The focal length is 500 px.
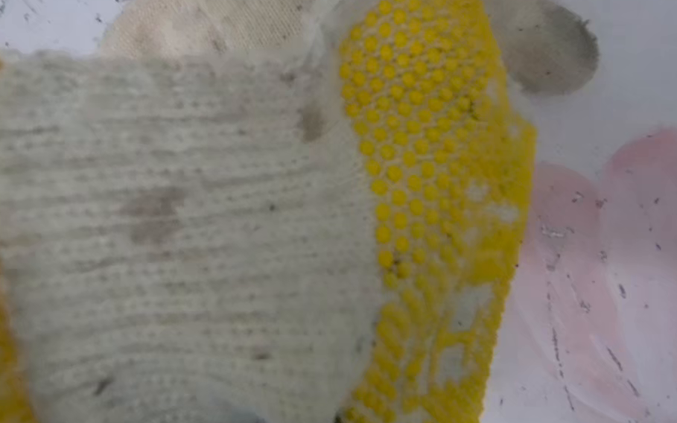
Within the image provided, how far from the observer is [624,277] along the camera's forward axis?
0.187 metres

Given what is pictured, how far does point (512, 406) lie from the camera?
19.5 centimetres

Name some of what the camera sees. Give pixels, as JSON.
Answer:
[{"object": "yellow-dotted glove", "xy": [178, 241]}]

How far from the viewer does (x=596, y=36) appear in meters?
0.177

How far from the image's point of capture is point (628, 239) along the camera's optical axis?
0.607ft

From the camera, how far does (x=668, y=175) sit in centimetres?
18.2

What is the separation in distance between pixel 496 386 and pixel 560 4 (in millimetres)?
129

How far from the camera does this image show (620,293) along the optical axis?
0.188 meters

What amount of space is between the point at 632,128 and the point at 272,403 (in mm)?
158

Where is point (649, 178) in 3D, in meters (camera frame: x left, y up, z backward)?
(-0.106, 0.012, -0.182)

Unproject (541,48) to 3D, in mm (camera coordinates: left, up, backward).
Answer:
(-67, 51, -169)

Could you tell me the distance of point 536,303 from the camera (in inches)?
7.48

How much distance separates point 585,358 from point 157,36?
0.189m

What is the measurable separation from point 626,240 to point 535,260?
31 millimetres

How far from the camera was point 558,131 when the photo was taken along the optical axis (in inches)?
7.14
